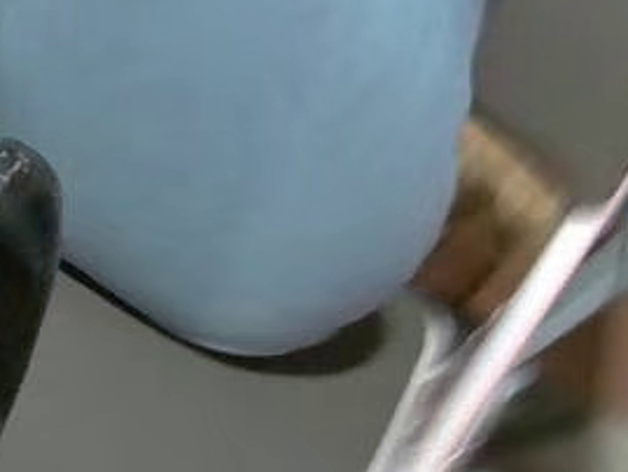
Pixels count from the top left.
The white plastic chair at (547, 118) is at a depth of 498 mm.
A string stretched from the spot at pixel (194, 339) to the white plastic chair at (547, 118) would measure 231 mm.
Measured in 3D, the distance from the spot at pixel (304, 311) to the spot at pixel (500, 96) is 154 mm.
